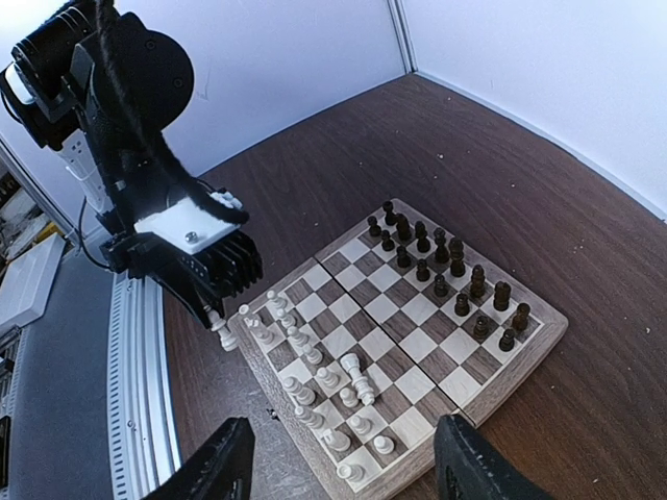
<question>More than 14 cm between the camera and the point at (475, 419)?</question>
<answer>Yes.</answer>
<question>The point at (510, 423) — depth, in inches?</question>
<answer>Looks like 11.0 in.</answer>
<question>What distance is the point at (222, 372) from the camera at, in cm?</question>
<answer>Maybe 41.5 cm.</answer>
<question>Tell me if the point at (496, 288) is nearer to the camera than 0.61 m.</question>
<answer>Yes.</answer>
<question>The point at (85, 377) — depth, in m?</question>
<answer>Estimated at 0.470 m.</answer>
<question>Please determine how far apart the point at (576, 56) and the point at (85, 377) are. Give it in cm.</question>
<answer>About 94.3 cm, straight-line.</answer>
